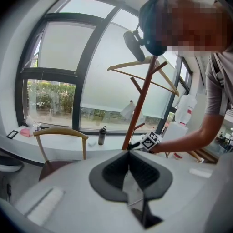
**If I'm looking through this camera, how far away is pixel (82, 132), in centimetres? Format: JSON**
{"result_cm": 89.6}

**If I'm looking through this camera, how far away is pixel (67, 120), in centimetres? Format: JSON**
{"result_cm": 84.0}

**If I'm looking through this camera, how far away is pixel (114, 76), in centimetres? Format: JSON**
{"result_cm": 83.6}

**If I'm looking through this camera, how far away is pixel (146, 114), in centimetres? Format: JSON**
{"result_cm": 125.3}

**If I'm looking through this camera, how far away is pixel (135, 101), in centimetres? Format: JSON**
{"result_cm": 106.6}

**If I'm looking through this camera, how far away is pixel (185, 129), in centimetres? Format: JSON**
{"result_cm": 70.0}

